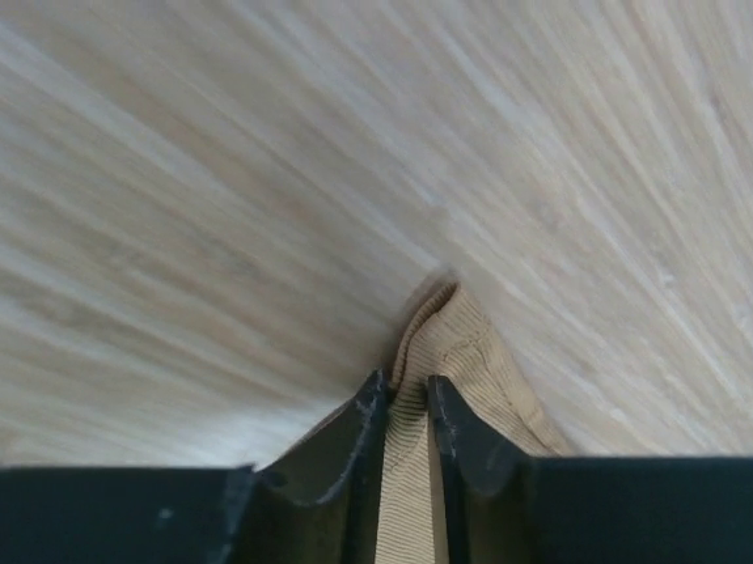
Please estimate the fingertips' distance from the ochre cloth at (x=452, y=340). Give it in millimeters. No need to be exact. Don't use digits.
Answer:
eighteen millimetres
